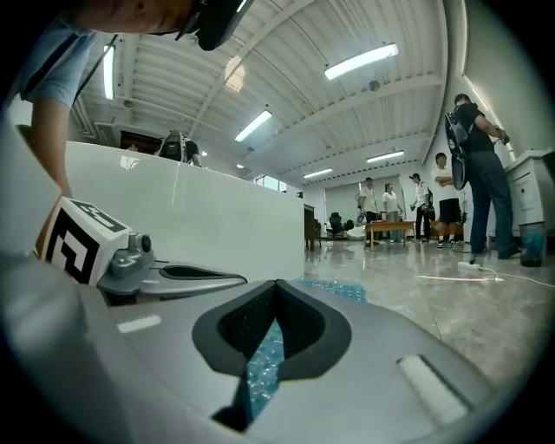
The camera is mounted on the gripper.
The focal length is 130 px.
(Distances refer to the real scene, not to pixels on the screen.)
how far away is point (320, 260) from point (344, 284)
74cm
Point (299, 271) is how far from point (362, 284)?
42cm
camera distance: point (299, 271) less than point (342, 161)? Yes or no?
Yes
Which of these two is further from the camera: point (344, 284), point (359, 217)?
Point (359, 217)
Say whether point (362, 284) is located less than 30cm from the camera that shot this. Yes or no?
No
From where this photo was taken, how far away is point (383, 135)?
271cm
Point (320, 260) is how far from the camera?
141cm
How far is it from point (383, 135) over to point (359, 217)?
247cm
